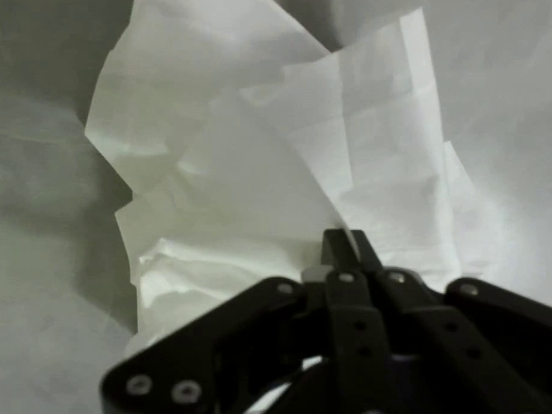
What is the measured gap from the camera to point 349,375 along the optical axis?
0.08m

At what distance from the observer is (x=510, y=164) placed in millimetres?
252

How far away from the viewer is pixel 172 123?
0.767ft

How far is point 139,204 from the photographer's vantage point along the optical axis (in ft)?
0.82

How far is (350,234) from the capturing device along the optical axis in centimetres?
16.0

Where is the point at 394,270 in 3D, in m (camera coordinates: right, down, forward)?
(0.035, 0.019, 0.131)

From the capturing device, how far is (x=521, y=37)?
232mm

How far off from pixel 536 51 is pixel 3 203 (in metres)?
0.32

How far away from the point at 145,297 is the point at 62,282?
0.215ft

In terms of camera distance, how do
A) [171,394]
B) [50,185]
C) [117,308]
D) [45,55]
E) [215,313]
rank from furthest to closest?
1. [117,308]
2. [50,185]
3. [45,55]
4. [215,313]
5. [171,394]

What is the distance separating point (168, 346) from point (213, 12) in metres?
0.17

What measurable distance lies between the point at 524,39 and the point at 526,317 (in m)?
0.18

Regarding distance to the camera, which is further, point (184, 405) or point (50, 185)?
point (50, 185)

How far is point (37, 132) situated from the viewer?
0.819 feet

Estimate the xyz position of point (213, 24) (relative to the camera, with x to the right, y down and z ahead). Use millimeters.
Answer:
(-30, -88, 211)

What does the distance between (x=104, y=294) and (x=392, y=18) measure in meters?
0.24

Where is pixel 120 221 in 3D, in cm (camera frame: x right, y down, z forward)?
(-9.3, 0.8, 26.0)

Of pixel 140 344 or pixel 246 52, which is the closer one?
pixel 246 52

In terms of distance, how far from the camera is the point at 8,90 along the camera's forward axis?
0.796 ft

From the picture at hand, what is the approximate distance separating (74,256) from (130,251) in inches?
1.80

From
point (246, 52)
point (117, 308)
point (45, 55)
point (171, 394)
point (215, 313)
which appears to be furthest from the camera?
point (117, 308)

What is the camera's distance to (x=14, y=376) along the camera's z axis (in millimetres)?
301

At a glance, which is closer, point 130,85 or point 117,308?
point 130,85
